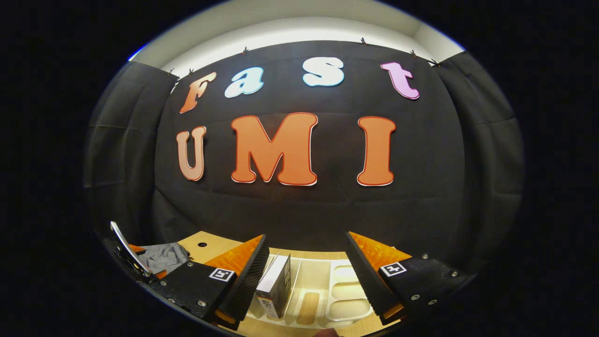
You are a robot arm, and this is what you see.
How far does pixel (x=325, y=278) lie from the point of view of this shot?

31.5cm or so.

How far does pixel (x=286, y=110) lie from the point of view of this shot?

53.4cm or so.

How far does pixel (x=209, y=252) lie from the point of view of this shot?

53.6cm or so.

How far does pixel (x=359, y=194) lie from the point of view of this shot?

52.2cm or so.

How far does pixel (x=414, y=144) lie from the point of view of this shot?

46.4cm or so.

How far does pixel (x=385, y=128) lie from the point of view of this shot?

47.1cm or so.

Please tell me the depth of pixel (x=244, y=76) as seen from the camera.

The depth is 58.4cm.

